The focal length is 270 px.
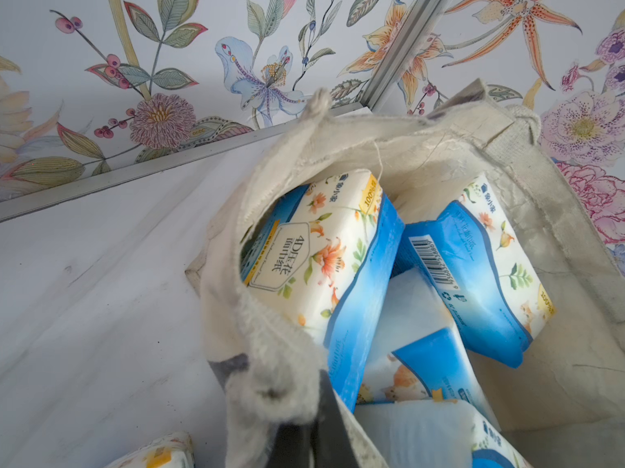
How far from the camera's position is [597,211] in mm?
450

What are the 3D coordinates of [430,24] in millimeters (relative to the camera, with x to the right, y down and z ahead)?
(222, -368, 512)

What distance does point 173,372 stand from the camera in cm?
29.3

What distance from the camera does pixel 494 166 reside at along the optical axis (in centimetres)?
21.1

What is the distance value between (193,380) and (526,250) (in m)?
0.35

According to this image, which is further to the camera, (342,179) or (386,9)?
(386,9)

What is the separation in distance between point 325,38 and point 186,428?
1.748 feet

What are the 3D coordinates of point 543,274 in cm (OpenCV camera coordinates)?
(19.9, 3.3, 23.7)

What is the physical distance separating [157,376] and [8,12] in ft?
1.04

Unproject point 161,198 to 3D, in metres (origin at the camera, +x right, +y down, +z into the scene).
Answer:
(-0.200, -0.045, 0.366)

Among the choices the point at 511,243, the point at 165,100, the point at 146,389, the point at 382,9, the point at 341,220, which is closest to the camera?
the point at 341,220

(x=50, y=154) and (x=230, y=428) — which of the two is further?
(x=50, y=154)

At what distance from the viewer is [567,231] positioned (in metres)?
0.22

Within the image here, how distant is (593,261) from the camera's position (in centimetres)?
21.5

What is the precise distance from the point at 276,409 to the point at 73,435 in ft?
0.98

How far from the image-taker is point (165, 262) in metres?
0.34

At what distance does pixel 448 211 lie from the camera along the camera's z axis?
0.589 ft

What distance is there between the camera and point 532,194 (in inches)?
8.73

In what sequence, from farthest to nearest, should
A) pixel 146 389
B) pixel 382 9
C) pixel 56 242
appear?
pixel 382 9 → pixel 56 242 → pixel 146 389

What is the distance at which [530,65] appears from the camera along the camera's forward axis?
1.445ft

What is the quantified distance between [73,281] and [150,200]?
0.389ft

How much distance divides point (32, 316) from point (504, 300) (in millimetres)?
423

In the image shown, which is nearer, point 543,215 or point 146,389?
point 543,215
